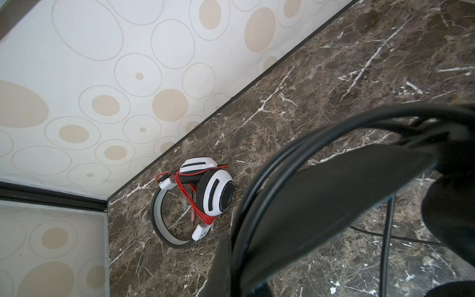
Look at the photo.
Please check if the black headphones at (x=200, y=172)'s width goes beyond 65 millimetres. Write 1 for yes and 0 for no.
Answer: 1
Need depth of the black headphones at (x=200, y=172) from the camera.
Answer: About 0.372 metres.
